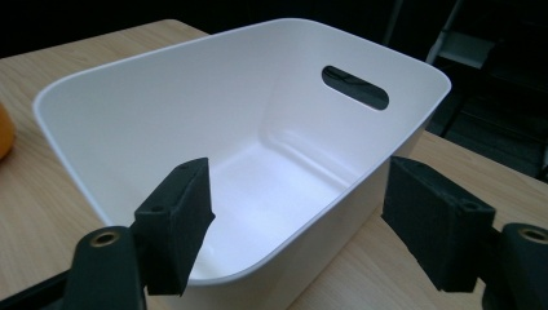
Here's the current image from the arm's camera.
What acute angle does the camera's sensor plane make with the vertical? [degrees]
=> 44
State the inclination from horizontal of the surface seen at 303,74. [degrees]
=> 69
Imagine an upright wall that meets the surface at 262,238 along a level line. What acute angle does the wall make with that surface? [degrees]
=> 89
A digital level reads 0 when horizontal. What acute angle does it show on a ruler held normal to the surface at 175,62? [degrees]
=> 8
